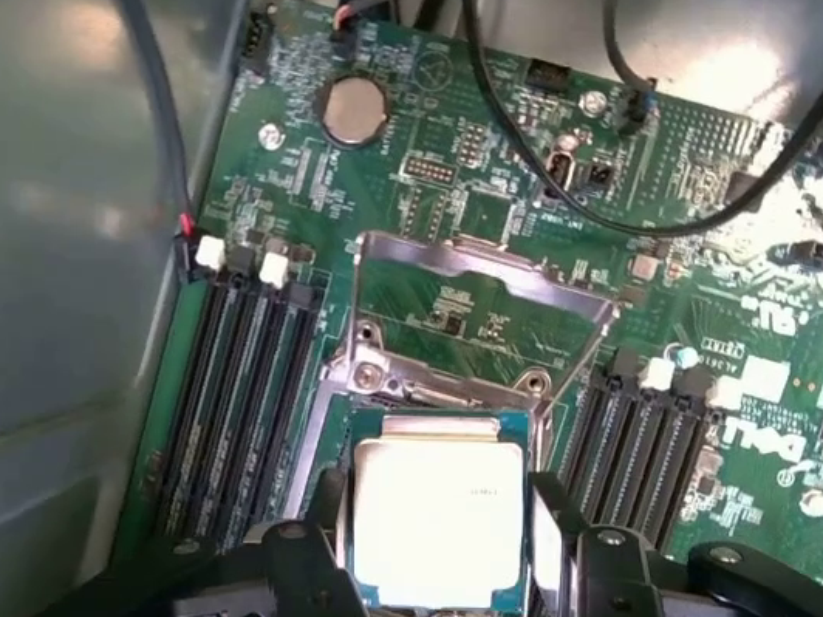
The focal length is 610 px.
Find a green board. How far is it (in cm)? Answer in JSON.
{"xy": [407, 173], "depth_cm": 19.4}
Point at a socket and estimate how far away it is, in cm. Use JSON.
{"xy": [438, 395], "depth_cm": 18.9}
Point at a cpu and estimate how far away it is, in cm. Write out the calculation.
Location: (438, 512)
Edges: (431, 608), (436, 413)
Size in the image = √((436 − 431)² + (608 − 413)²) = 195 px
Actual size ≈ 4.5 cm
Depth = focal length × actual size / size in the image = 610 × 4.5 / 195 = 14.1 cm
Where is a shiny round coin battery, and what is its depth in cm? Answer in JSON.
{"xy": [353, 109], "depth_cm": 19.0}
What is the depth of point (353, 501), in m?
0.141
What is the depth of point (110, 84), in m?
0.139
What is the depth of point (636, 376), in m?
0.180
